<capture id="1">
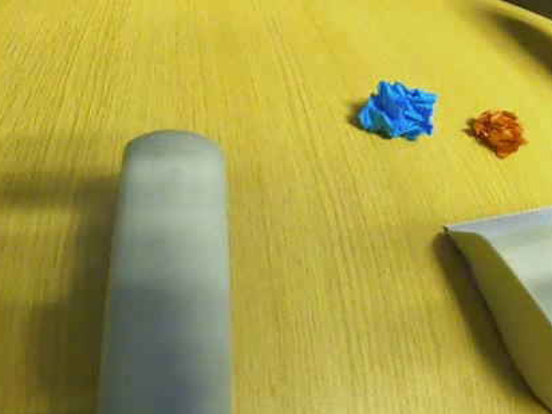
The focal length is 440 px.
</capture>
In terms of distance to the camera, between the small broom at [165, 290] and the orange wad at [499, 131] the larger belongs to the orange wad.
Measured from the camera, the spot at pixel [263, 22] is 0.306 m away.
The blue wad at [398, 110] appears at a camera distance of 0.241 m.
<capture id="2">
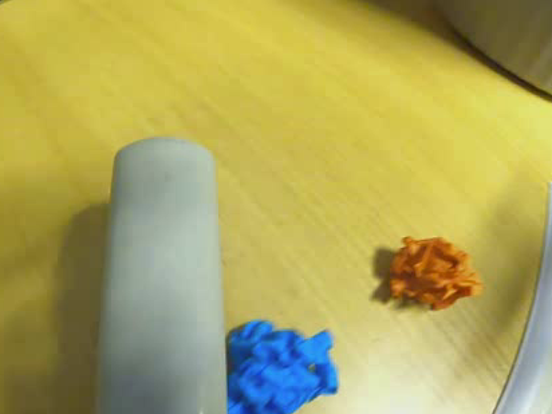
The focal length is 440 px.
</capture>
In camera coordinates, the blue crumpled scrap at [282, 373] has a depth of 0.134 m.
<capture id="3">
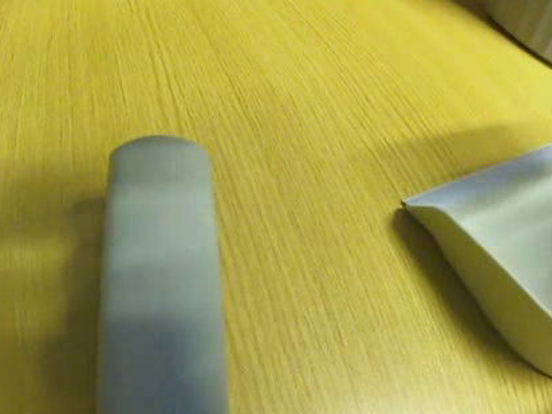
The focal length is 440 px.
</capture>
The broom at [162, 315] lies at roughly 0.113 m from the camera.
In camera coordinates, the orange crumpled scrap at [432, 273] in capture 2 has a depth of 0.171 m.
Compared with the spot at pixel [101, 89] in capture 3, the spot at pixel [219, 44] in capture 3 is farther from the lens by 0.042 m.
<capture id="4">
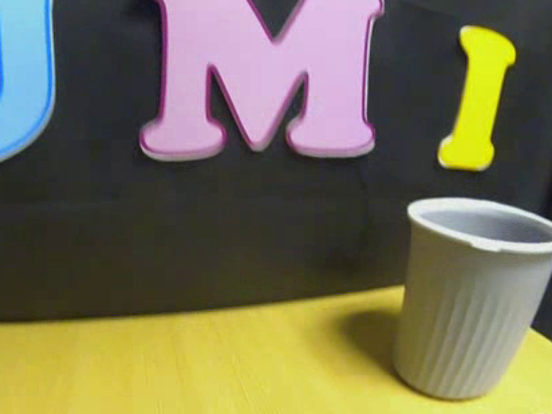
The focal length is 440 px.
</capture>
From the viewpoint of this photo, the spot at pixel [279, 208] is 0.639 m away.
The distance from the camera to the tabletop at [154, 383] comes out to 0.535 m.
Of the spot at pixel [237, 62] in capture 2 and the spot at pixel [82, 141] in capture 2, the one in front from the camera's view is the spot at pixel [82, 141] in capture 2.
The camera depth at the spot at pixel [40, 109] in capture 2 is 0.202 m.
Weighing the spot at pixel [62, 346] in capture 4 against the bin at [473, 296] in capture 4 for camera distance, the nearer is the bin at [473, 296] in capture 4.
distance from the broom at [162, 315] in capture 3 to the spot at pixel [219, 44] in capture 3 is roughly 0.232 m
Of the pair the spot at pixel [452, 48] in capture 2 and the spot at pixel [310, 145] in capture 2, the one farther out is the spot at pixel [452, 48] in capture 2.
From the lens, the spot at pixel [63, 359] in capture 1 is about 0.136 m away.
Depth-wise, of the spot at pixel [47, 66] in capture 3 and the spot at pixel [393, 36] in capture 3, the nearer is the spot at pixel [47, 66] in capture 3.
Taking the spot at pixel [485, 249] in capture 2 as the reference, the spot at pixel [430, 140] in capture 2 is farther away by 0.034 m.
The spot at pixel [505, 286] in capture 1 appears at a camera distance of 0.177 m.
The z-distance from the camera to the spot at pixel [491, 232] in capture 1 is 0.196 m.
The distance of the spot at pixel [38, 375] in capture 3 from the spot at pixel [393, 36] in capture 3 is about 0.357 m.
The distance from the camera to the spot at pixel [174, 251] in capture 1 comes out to 0.120 m.
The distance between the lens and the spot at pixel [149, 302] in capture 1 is 0.110 m.
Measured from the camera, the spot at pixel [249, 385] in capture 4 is 0.555 m away.
